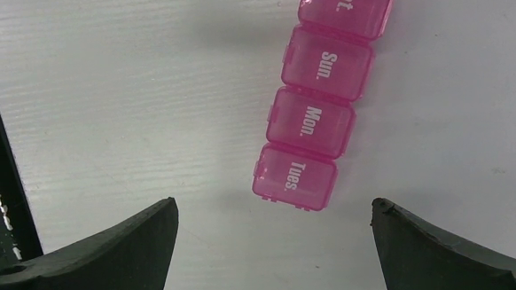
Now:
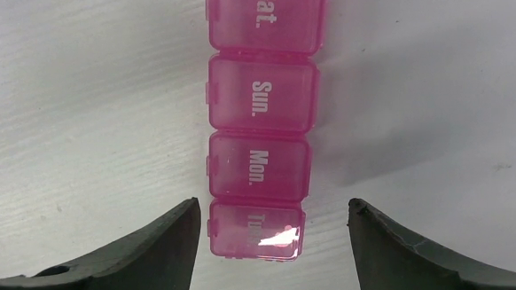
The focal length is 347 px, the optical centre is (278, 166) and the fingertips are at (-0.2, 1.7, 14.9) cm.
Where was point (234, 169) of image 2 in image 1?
[290, 120]
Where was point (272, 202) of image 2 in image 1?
[314, 154]
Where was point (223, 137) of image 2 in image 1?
[288, 92]
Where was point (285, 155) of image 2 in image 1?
[334, 116]
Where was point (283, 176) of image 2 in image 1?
[328, 134]
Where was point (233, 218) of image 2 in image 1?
[279, 163]
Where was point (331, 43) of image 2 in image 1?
[384, 42]
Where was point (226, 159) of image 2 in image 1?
[286, 110]
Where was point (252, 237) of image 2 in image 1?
[290, 182]
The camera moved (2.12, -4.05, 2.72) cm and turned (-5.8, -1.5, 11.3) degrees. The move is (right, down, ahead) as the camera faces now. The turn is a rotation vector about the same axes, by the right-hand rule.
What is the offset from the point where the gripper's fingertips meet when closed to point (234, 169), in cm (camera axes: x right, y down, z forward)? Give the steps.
Same point in image 1: (290, 120)
Lens distortion: small
Corrected for the turn = (290, 120) rotated by (5.8, 1.5, -11.3) degrees = (286, 81)
Disparity in y = 81 − 169 = -88 px
Pixels from centre = 81 − 166 = -85 px
Depth = (focal length × move down − pixels from centre × move ahead) ÷ disparity = (347 × (-4.05) − (-85) × 2.72) ÷ (-88) = (-1405.35 − (-231.2)) ÷ (-88) = -1174.15 ÷ (-88) = 13.3 cm
Right of the camera = (x − centre x) × depth ÷ focal length = (234 − 278) × 13.3 ÷ 347 = -1.7 cm
Down from the camera = (y − centre y) × depth ÷ focal length = (169 − 166) × 13.3 ÷ 347 = 0.1 cm
From the fingertips = (right, down, depth) − fingertips = (-1.7, 0.1, 13.3) − (-0.2, 1.7, 14.9) = (-1.5, -1.6, -1.6) cm
If I closed now, would that point be between the fingertips? no
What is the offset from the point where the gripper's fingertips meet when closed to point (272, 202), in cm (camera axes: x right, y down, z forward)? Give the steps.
Same point in image 1: (314, 154)
Lens distortion: small
Corrected for the turn = (314, 154) rotated by (5.8, 1.5, -11.3) degrees = (317, 111)
Disparity in y = 111 − 202 = -91 px
Pixels from centre = 111 − 166 = -55 px
Depth = (focal length × move down − pixels from centre × move ahead) ÷ disparity = (347 × (-4.05) − (-55) × 2.72) ÷ (-91) = (-1405.35 − (-149.6)) ÷ (-91) = -1255.75 ÷ (-91) = 13.8 cm
Right of the camera = (x − centre x) × depth ÷ focal length = (272 − 278) × 13.8 ÷ 347 = -0.2 cm
Down from the camera = (y − centre y) × depth ÷ focal length = (202 − 166) × 13.8 ÷ 347 = 1.4 cm
From the fingertips = (right, down, depth) − fingertips = (-0.2, 1.4, 13.8) − (-0.2, 1.7, 14.9) = (0.0, -0.3, -1.1) cm
If I closed now, would that point be between the fingertips? maybe
